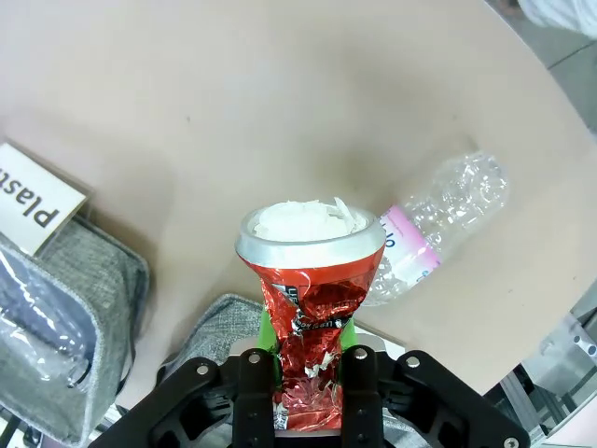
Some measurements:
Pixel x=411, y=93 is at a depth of 23cm.
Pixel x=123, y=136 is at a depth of 24cm.
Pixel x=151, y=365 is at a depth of 33cm.
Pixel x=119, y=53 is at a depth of 21cm.
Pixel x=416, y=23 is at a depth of 21cm.
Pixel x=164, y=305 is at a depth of 30cm.
